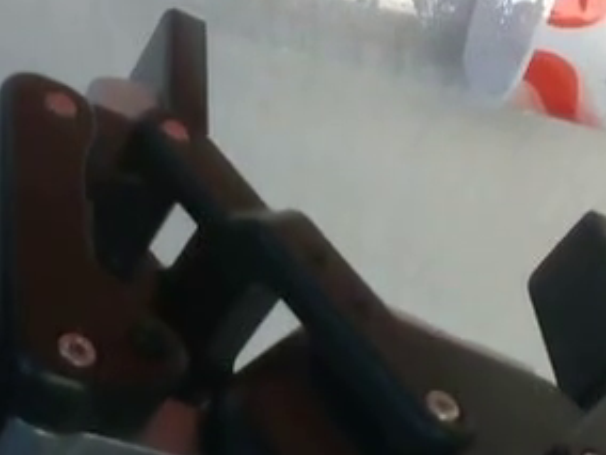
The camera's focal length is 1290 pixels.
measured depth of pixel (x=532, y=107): 0.419 meters
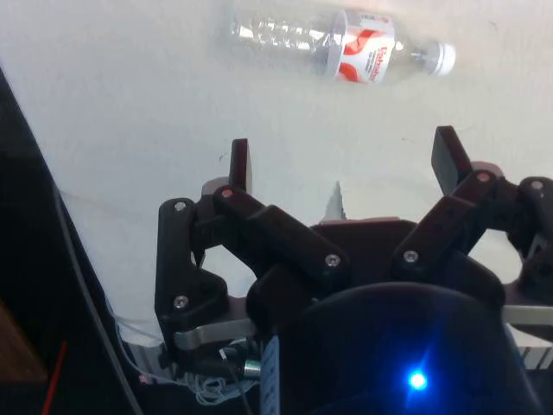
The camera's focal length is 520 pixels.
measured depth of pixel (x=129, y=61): 0.574 meters
